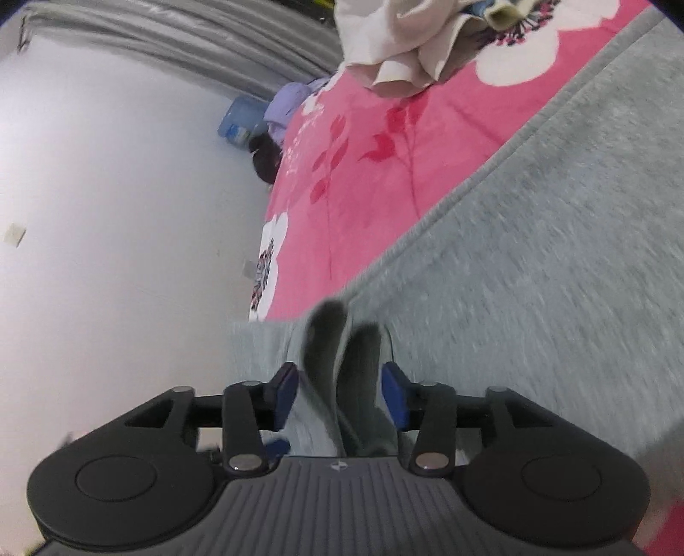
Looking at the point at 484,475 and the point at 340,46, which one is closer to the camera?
the point at 484,475

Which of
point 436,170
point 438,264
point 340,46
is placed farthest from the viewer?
point 340,46

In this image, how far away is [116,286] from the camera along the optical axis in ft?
3.25

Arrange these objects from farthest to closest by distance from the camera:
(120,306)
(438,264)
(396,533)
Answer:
(120,306), (438,264), (396,533)

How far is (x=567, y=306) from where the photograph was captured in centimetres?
10.7

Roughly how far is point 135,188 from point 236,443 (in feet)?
4.76

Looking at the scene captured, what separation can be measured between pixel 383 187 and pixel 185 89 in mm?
1773

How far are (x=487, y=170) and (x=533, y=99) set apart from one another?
0.09 m

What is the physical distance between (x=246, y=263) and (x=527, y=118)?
4.323ft

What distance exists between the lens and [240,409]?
0.08m

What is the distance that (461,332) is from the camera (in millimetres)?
156

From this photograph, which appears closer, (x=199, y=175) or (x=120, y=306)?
(x=120, y=306)

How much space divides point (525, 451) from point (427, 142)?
0.27m

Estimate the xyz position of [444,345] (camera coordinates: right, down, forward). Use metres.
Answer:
(0.057, 0.028, 0.164)

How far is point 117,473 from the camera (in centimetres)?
4.2

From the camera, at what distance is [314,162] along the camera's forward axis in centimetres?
52.6

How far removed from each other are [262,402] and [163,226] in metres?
1.33

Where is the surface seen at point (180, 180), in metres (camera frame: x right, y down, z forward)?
(-0.727, -0.515, 1.267)

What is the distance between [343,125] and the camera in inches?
18.61

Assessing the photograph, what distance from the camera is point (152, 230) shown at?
3.740ft

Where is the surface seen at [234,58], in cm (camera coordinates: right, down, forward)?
(-53.2, -118.6, 122.4)

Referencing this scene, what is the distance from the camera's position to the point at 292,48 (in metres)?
1.20

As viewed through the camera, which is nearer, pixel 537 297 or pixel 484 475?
pixel 484 475
